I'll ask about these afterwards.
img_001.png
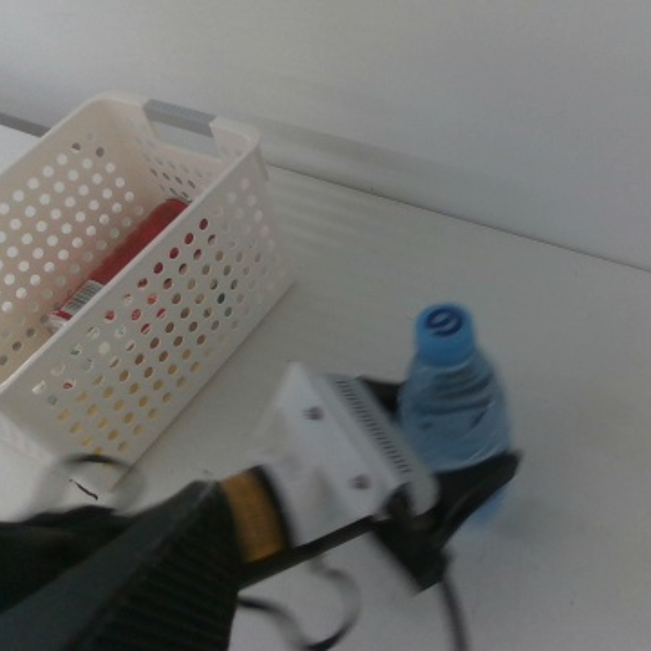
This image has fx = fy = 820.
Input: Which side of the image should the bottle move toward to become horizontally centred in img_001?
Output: left
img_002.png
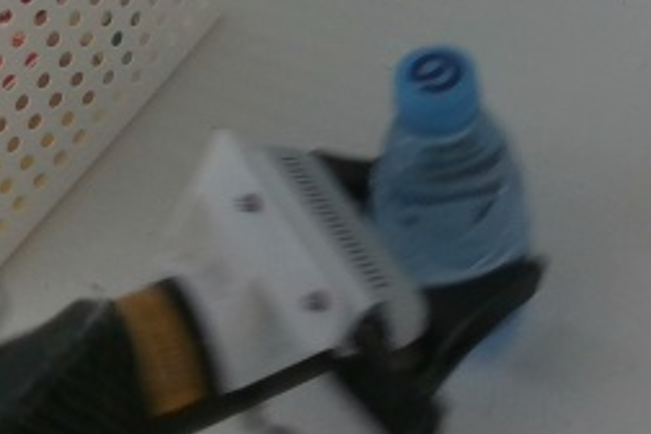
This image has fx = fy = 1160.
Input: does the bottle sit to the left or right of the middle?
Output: right
